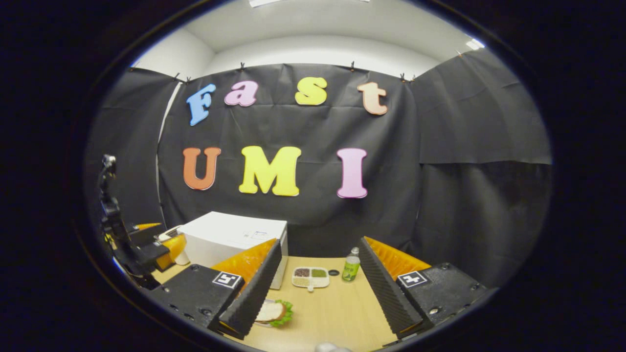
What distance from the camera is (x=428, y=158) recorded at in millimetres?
742

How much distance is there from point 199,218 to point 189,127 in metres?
0.769

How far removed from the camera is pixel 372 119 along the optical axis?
2.758 ft

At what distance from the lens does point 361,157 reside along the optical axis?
840mm

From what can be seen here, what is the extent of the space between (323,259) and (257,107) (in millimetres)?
1065

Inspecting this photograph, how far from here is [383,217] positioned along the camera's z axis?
33.41 inches

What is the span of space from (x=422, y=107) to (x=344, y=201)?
2.850ft

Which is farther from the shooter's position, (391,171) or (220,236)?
(391,171)

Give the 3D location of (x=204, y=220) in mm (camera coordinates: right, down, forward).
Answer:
(-503, 208, 550)

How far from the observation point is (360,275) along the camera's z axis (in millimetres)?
579

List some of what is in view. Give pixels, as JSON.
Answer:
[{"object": "wooden table", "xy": [338, 308]}, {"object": "sandwich", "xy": [275, 312]}]

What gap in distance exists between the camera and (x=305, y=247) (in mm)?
869

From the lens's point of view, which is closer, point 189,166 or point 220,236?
point 220,236

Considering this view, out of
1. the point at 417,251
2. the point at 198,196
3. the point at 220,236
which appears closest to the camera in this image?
the point at 220,236

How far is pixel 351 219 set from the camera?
0.859 meters

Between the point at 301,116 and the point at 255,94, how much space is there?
368 millimetres

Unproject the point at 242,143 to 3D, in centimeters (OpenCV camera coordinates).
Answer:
(-43.2, -24.8, 83.1)

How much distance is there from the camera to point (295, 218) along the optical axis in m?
0.857
